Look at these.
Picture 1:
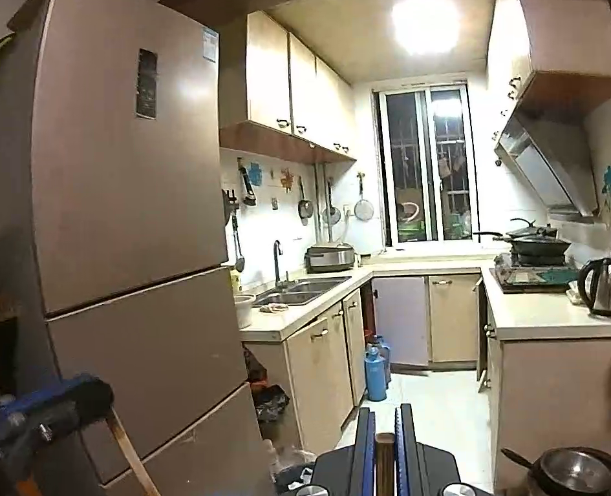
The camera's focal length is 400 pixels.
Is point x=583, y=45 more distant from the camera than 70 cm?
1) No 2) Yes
2
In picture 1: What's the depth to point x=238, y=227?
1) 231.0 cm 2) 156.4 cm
1
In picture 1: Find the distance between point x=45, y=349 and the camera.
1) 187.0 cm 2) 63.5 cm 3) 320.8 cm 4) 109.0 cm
2
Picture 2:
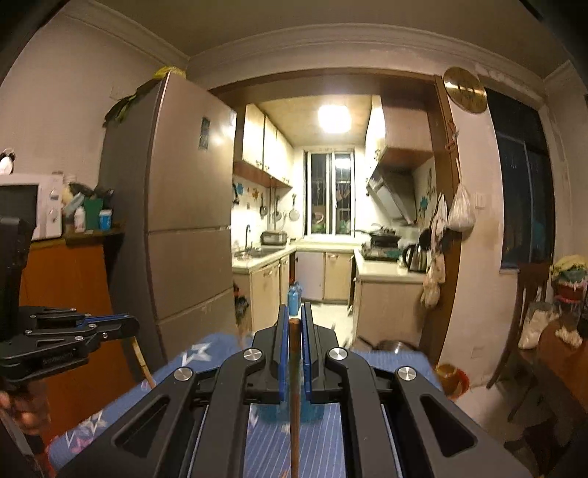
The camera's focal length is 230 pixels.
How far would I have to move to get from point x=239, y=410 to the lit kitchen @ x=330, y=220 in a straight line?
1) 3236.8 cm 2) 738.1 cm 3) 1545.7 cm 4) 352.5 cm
4
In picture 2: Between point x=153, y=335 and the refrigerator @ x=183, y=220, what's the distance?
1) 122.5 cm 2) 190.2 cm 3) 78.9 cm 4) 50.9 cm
4
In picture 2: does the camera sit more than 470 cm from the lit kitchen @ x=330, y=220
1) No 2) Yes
1
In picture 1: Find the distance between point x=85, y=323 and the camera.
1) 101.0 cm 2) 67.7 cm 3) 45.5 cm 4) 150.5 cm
2
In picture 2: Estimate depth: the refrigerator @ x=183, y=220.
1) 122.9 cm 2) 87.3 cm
2
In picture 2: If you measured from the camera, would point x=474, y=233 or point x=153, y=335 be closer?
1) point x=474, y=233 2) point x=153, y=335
2
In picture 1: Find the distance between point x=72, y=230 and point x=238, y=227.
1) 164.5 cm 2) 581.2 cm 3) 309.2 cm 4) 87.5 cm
1
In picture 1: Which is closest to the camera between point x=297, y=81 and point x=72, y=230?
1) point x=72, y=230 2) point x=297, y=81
1
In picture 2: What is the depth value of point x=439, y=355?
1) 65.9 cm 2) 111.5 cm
2
